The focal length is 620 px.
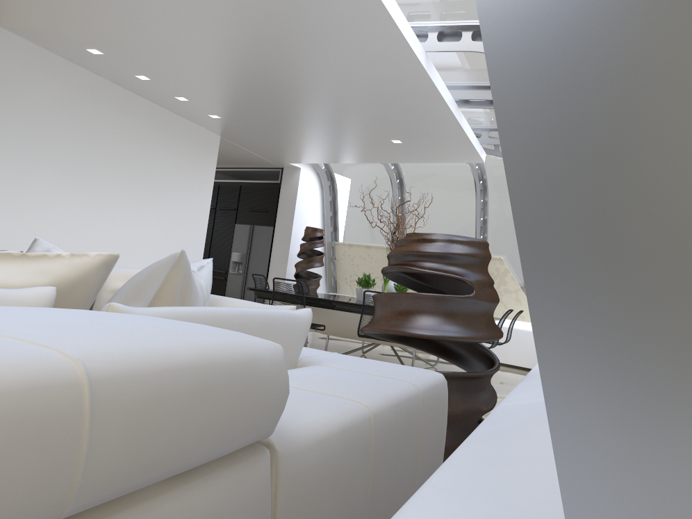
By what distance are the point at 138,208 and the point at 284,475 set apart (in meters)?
7.34

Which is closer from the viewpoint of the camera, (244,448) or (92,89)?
(244,448)

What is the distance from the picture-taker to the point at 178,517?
2.44 ft

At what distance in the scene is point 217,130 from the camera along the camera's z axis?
899 centimetres

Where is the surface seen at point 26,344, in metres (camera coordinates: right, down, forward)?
(-0.31, 0.08, 0.60)

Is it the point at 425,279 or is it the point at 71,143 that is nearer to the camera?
the point at 425,279

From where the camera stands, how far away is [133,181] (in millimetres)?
7699

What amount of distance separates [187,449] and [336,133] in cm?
764

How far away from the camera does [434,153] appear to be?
8.56 meters

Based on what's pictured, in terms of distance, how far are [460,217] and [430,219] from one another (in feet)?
1.91

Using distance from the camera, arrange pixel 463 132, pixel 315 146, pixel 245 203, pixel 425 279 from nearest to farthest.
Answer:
pixel 425 279 < pixel 463 132 < pixel 315 146 < pixel 245 203

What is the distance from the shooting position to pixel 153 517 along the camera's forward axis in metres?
0.71

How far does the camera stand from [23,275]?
122 cm

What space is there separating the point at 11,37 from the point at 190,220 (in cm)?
347

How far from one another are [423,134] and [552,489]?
703 centimetres

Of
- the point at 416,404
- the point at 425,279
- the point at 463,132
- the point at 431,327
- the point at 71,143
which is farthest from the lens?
the point at 463,132

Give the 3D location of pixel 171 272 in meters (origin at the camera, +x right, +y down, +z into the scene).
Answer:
(-0.41, 0.03, 1.46)

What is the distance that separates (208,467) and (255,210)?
1091 centimetres

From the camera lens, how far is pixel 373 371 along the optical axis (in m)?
1.99

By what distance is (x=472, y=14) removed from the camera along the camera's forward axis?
500 centimetres

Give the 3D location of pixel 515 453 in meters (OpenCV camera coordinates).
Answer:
(0.31, 0.36, 1.14)

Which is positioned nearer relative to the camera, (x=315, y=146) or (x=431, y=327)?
(x=431, y=327)

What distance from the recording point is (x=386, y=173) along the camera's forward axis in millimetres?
10948
